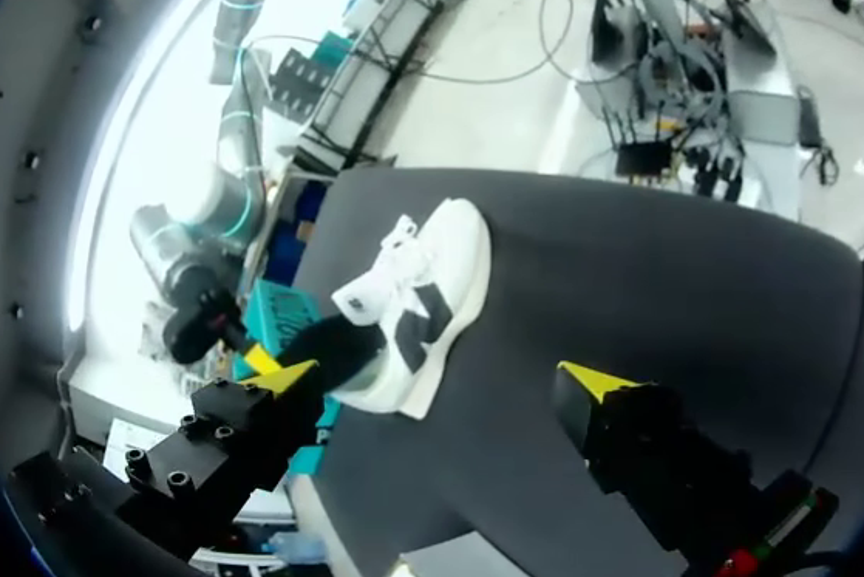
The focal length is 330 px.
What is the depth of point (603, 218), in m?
0.30
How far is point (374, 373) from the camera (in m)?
0.36
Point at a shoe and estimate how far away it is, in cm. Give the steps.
Pixel: (424, 290)
Edge pixels: (359, 277), (461, 332)
Apparent span = √((461 − 359)² + (332 − 277)²) = 116 px
Physical span ≈ 13.4 cm
Depth = focal length × physical span ÷ apparent span = 330 × 13.4 ÷ 116 = 38.1 cm
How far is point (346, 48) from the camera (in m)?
2.53
